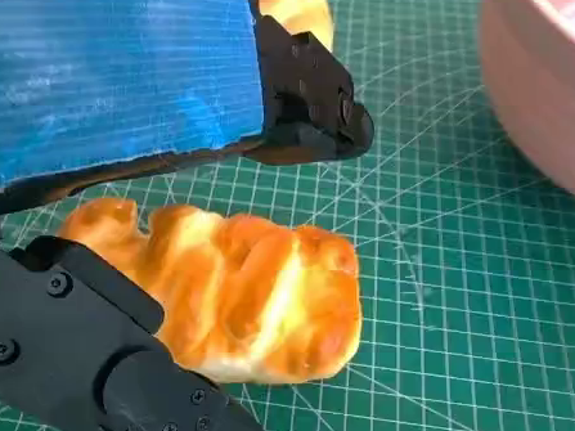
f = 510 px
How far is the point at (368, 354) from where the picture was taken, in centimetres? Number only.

19.6

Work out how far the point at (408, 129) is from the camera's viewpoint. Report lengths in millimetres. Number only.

267

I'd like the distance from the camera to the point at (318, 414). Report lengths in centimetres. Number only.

18.2

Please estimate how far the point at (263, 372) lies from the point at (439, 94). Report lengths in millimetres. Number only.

196

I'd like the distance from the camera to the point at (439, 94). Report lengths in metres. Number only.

0.284

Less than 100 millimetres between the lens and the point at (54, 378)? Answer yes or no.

Yes.

